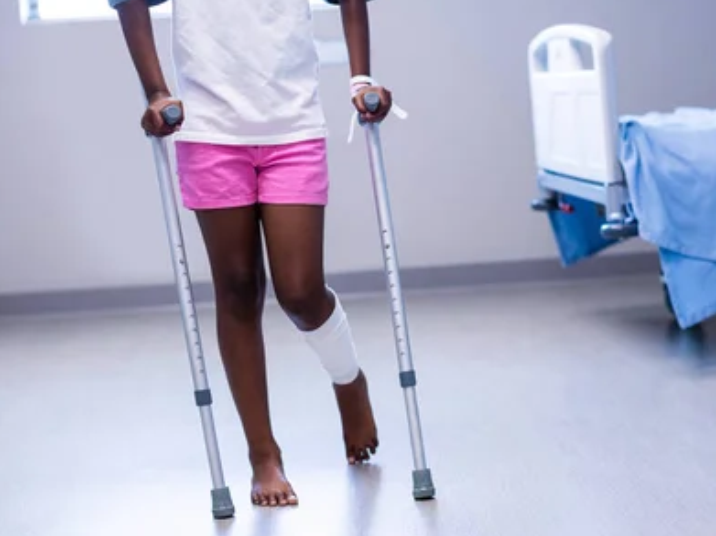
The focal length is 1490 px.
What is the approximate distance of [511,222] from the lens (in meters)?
6.14

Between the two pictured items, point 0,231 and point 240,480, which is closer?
point 240,480

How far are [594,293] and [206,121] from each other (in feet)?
10.1

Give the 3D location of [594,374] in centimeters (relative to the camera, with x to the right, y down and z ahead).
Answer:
(66, 30, 415)

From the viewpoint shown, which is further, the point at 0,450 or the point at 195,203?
the point at 0,450

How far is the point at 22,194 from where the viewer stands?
19.9ft

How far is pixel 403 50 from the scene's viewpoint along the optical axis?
601cm

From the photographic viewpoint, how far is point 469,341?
15.9ft

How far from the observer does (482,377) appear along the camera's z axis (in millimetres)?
4221

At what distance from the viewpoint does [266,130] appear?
294 cm

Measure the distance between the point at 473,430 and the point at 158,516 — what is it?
34.9 inches

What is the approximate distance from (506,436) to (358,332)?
1.75m

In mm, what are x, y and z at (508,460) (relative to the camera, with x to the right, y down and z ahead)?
(329, 422, 3253)

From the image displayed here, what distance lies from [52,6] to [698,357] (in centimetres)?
320

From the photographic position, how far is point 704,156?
429cm

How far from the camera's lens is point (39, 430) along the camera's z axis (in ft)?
12.8

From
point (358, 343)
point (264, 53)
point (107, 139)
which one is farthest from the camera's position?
point (107, 139)

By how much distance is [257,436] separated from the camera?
3.10 metres

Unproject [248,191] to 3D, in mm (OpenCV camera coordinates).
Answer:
(-218, -153, 2980)

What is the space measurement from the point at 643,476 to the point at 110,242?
3483 mm

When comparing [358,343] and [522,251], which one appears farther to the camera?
[522,251]

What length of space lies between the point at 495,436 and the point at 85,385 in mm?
1548

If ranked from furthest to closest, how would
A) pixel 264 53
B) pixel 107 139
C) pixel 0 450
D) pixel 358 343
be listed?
pixel 107 139 > pixel 358 343 > pixel 0 450 > pixel 264 53
